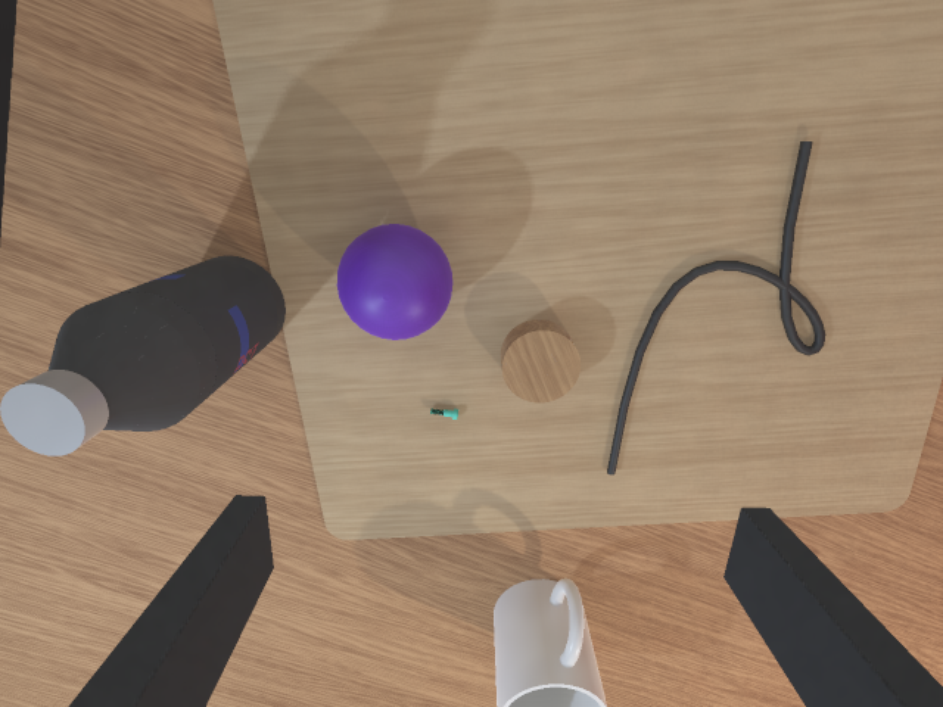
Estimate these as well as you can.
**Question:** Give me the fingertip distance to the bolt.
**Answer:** 25.0 cm from the fingertips.

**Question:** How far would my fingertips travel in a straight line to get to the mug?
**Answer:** Roughly 30.9 cm.

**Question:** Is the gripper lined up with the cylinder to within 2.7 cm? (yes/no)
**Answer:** no

